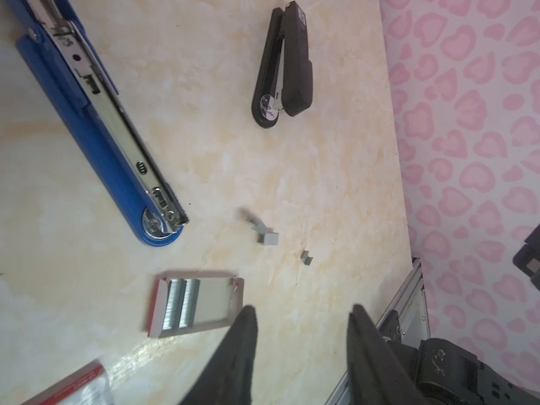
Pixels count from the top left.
Which of the two gets the smaller horizontal pixel coordinate, the black stapler at [287, 65] or the blue stapler at [98, 105]? The blue stapler.
If you set aside whichever of the blue stapler at [98, 105] and the black stapler at [287, 65] is farther from the camera, is the blue stapler at [98, 105] what remains? Yes.
If the black stapler at [287, 65] tows the blue stapler at [98, 105] behind it, which way is the pair heading in the image, right or left? Right.
